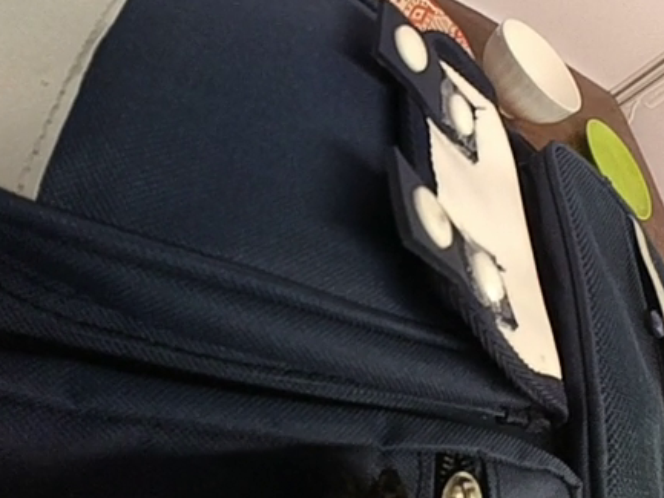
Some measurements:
(1) Between the point at <367, 304> and the point at <71, 203>, which is further from where the shot was taken?
Solution: It would be the point at <367, 304>.
(2) Depth estimate for the point at <364, 431>, please.
Solution: It's 96 mm away.
(3) I'd like the distance from the camera to the point at <273, 491>.
Solution: Looks like 84 mm.
(4) How far off is the point at <198, 29> from whoever took this picture?
Solution: Maybe 102 mm.
(5) Can you tell how far the point at <356, 317> is from the camera?
Solution: 98 mm from the camera.
